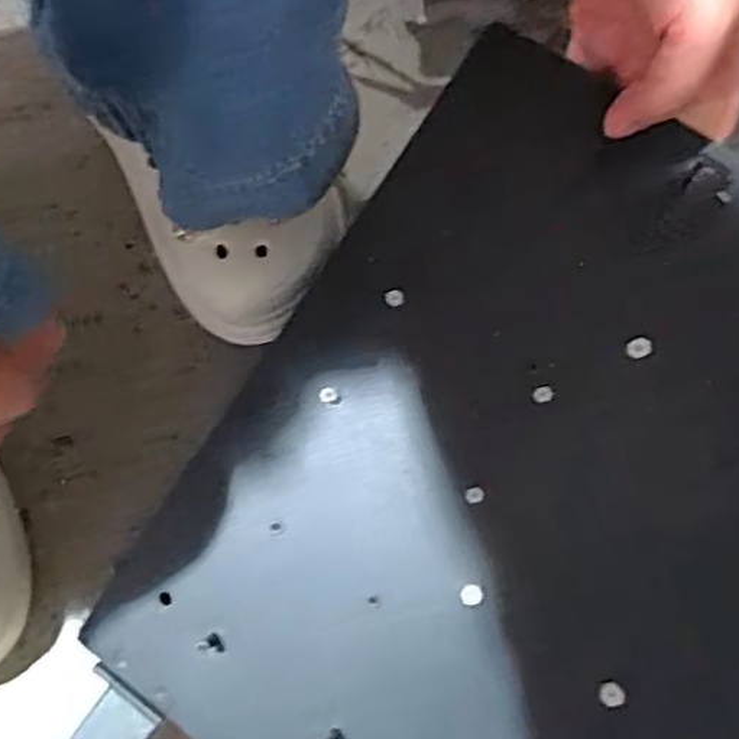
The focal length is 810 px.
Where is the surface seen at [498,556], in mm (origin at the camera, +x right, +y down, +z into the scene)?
(53, 77, 341)

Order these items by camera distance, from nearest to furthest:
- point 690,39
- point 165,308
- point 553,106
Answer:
point 690,39, point 553,106, point 165,308

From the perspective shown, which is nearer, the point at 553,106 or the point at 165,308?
the point at 553,106

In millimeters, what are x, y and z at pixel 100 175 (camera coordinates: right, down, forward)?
(-175, -126, 516)

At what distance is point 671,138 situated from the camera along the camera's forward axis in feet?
1.126

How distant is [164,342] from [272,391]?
153mm

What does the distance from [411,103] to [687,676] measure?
0.376 metres

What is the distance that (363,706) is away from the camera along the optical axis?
34.4 centimetres

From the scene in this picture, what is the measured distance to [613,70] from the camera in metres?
0.352

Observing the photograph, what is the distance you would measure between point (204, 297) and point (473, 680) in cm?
23.7

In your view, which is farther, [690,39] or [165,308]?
[165,308]

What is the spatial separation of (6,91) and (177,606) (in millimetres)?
369

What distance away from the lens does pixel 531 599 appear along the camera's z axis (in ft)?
1.113

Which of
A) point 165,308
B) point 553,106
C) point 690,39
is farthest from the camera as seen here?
point 165,308

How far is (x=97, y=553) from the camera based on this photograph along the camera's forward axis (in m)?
0.453

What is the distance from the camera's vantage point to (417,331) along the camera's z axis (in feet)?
1.164

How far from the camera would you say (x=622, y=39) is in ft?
1.112

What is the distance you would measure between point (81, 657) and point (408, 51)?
430 millimetres

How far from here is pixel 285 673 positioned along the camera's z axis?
13.82 inches

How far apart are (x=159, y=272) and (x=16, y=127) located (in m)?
0.143

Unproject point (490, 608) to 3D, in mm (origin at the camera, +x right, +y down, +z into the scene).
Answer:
(49, 98, 339)

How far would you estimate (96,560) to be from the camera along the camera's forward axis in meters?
0.451
